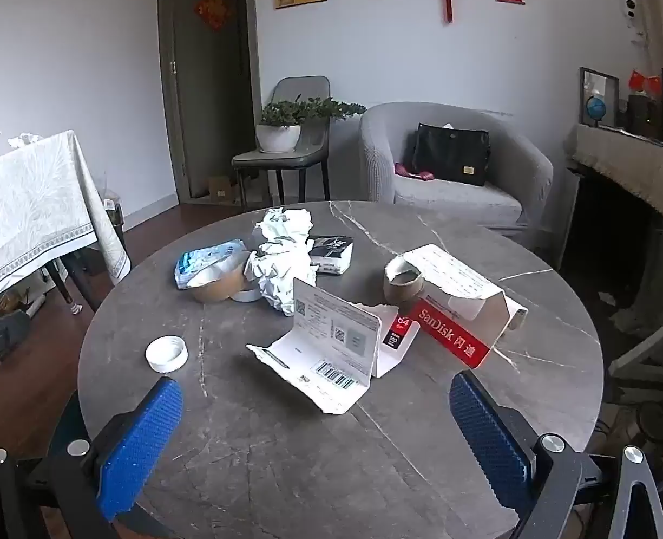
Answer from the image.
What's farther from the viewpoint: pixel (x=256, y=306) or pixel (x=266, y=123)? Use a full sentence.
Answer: Between pixel (x=256, y=306) and pixel (x=266, y=123), the more distant from the lens is pixel (x=266, y=123).
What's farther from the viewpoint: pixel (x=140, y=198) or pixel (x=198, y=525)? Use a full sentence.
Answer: Between pixel (x=140, y=198) and pixel (x=198, y=525), the more distant from the lens is pixel (x=140, y=198).
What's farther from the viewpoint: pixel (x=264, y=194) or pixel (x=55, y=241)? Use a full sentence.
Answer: Between pixel (x=264, y=194) and pixel (x=55, y=241), the more distant from the lens is pixel (x=264, y=194).
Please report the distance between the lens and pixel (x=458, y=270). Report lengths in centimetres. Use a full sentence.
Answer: The photo places pixel (x=458, y=270) at a depth of 20.6cm.
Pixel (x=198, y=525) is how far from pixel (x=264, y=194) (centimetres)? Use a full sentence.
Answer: As the crow flies, pixel (x=264, y=194) to pixel (x=198, y=525) is 209.7cm.
